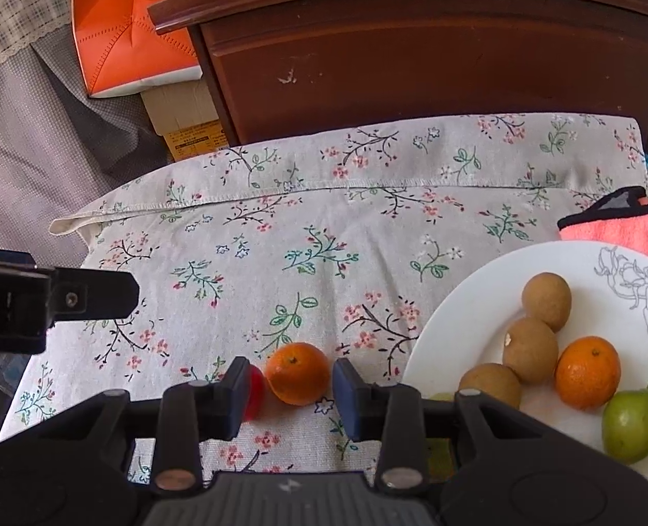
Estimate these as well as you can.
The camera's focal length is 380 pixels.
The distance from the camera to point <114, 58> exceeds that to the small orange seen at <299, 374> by 188 mm.
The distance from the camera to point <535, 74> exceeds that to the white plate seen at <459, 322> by 84 mm.
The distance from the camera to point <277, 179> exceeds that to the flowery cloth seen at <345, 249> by 58 mm.
